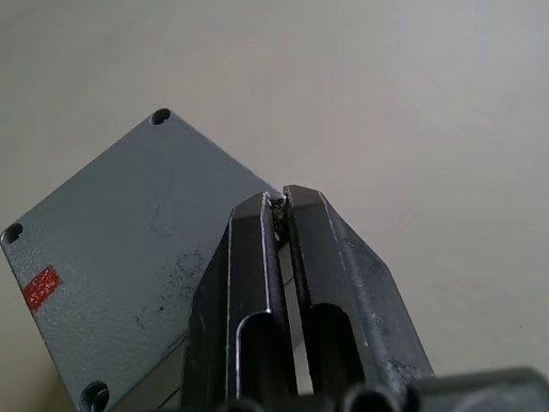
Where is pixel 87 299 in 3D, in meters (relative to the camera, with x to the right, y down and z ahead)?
(-0.048, 0.024, 0.105)

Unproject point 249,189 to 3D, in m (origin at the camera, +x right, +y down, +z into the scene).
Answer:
(-0.007, -0.005, 0.116)

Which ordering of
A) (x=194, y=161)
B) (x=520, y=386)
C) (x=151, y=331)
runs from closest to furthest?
(x=520, y=386) < (x=151, y=331) < (x=194, y=161)

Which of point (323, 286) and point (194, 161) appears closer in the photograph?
point (323, 286)

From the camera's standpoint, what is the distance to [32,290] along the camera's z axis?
4.35 inches

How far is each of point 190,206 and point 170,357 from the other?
0.040 m

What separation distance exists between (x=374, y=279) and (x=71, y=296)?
0.080m

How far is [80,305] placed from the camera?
0.344 feet

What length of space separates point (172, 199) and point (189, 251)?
1.9cm

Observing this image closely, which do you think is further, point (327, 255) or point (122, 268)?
point (122, 268)

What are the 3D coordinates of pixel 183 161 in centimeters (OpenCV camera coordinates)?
(-2.8, -1.4, 12.6)

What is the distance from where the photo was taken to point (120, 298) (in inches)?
4.09

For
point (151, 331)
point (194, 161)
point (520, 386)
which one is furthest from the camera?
point (194, 161)

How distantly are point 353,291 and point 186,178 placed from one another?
7.2cm

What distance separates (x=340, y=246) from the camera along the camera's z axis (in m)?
0.072

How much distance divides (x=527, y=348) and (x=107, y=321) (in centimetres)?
11.9

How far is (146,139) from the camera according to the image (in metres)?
0.135

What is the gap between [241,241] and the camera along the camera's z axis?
3.28 inches

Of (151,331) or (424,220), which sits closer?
(151,331)

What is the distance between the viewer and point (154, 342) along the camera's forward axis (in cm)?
9.6

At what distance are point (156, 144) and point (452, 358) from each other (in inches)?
4.40

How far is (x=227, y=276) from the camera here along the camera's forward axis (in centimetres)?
7.2

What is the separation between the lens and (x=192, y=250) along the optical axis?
0.108 meters
